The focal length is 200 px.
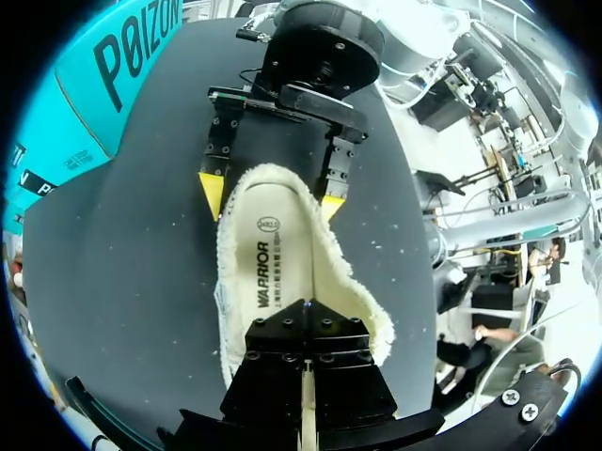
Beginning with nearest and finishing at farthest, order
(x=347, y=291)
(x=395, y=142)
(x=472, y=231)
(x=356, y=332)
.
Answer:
(x=356, y=332) → (x=347, y=291) → (x=395, y=142) → (x=472, y=231)

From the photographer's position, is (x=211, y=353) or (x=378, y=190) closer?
(x=211, y=353)

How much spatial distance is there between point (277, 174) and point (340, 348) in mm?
125

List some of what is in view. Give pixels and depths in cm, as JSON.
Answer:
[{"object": "insole", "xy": [277, 268], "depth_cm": 14.6}]

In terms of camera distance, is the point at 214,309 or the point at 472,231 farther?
the point at 472,231

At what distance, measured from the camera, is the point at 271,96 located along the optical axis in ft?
0.426

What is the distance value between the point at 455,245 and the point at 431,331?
0.793 meters

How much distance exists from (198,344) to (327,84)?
0.772ft

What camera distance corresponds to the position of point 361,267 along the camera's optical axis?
0.679ft

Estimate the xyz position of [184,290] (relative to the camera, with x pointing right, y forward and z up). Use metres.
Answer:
(-0.105, 0.142, -0.051)

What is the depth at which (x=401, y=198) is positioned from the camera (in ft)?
0.829

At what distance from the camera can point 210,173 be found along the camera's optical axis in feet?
0.417

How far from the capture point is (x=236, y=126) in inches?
5.02

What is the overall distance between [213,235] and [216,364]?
11.9cm

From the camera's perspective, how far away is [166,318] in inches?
5.11

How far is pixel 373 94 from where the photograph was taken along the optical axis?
0.295 meters

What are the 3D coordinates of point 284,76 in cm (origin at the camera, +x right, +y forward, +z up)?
(-1.6, 10.9, 11.0)

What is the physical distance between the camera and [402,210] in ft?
0.816
